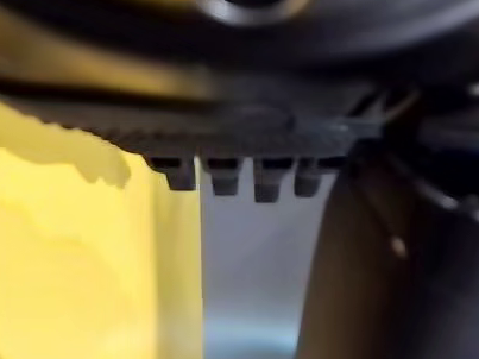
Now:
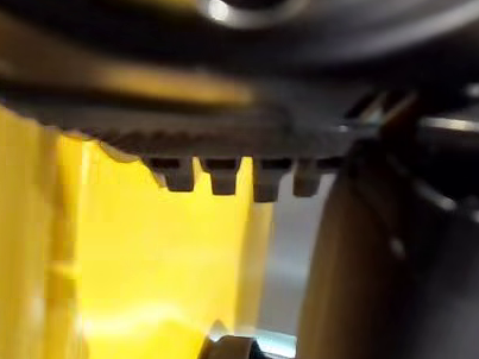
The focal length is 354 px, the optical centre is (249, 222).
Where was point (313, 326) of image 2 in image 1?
on the gripper
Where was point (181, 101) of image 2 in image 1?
on the gripper
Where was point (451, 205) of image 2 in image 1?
on the gripper
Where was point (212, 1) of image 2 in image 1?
moved
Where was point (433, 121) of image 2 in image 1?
moved
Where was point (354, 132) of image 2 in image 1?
on the gripper
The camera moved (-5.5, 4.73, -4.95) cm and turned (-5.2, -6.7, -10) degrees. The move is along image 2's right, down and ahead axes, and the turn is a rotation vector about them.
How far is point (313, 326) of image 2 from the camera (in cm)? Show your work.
Same point in image 1: it moves with the camera, so can't triangulate
Depth ≈ 7.2 cm
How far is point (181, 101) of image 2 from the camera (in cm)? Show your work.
Same point in image 1: it moves with the camera, so can't triangulate
Depth ≈ 5.2 cm
